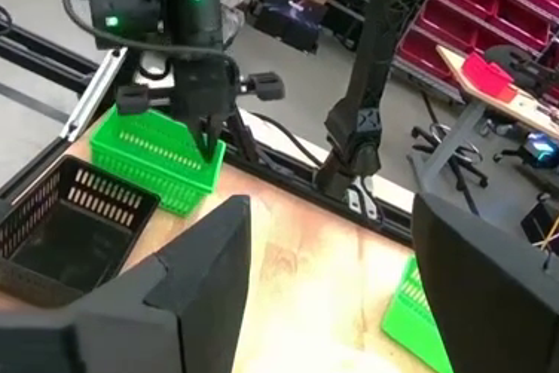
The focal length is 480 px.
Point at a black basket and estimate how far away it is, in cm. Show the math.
Pixel: (55, 248)
Endpoints: (23, 299), (98, 169)
Span in pixels = sqrt((98 - 23)^2 + (299 - 169)^2) = 150 px
Physical span: about 14.8 cm
Distance = focal length * physical span / span in pixels = 480 * 14.8 / 150 = 47.4 cm
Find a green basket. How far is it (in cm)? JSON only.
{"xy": [144, 130], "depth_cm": 61.5}
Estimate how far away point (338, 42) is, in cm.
445.2
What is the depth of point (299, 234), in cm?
65.7
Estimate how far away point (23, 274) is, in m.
0.38
